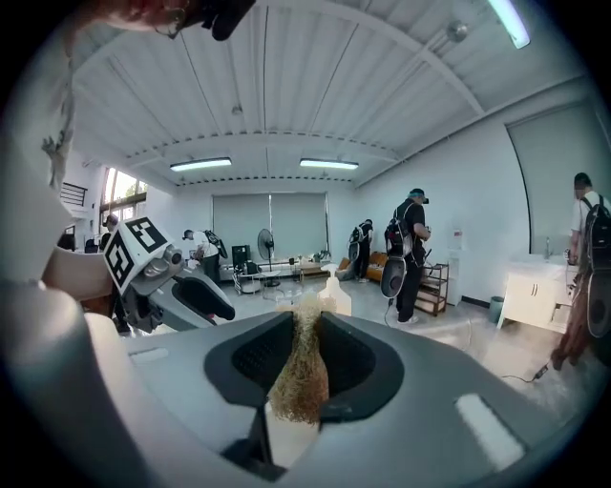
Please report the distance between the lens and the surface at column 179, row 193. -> Roughly 320.6 centimeters.
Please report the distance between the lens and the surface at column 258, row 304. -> Roughly 246.8 centimeters.
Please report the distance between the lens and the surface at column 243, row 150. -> Roughly 226.2 centimeters.
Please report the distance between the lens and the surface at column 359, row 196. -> Roughly 423.1 centimeters.
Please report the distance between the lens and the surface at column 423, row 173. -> Roughly 211.1 centimeters.
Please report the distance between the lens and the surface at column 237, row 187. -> Roughly 361.7 centimeters.
